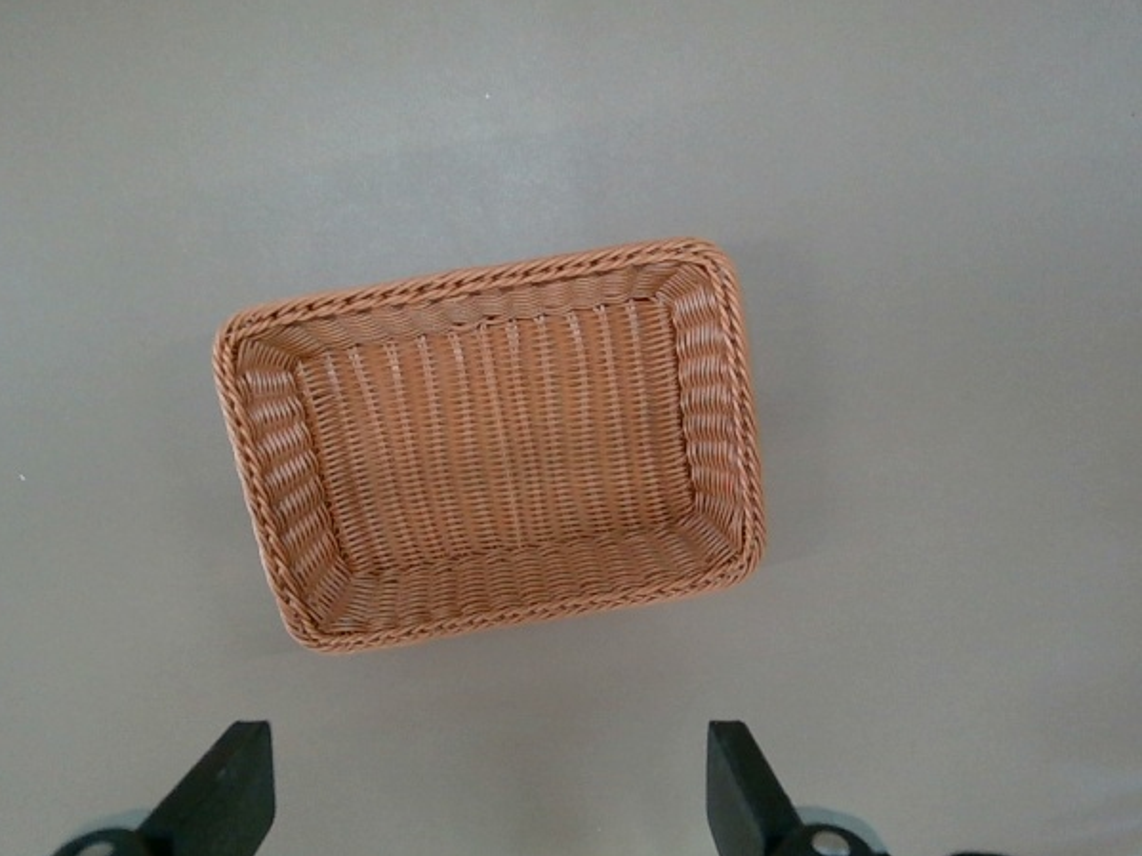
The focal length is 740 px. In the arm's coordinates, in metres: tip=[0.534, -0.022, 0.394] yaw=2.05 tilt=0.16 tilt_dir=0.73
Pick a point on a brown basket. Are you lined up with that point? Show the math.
Brown basket: pixel (504, 445)
Going straight down, the gripper lands at: (501, 413)
Gap right in the picture ≈ 0.001 m
Gap up in the picture ≈ -0.023 m
Picture right, in the arm's axes = (cos(yaw), sin(yaw)) = (cos(2.05), sin(2.05)) = (-0.461, 0.887)
Picture up, in the arm's axes = (-sin(yaw), cos(yaw)) = (-0.887, -0.461)
Move = gap right · picture right + gap up · picture up = 0.001 · (-0.461, 0.887) + (-0.023) · (-0.887, -0.461) = (0.020, 0.011) m
Goal = tip + move = (0.534, -0.022) + (0.020, 0.011) = (0.554, -0.011) m
Distance to move = √(0.020² + 0.011²) = 0.023 m
Lined up (within 0.02 m)? 0.023 ≥ 0.02, so no
